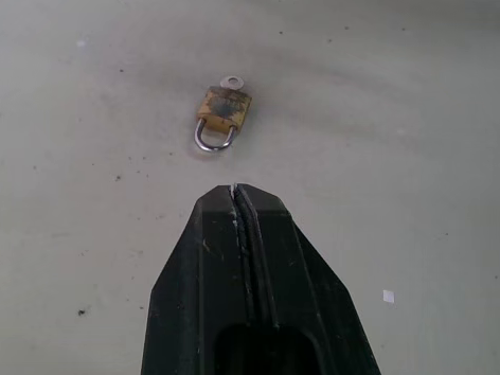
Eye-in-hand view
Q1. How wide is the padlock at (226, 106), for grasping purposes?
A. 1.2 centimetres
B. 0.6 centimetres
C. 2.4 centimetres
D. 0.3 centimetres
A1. C

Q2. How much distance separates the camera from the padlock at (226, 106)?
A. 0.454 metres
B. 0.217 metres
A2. B

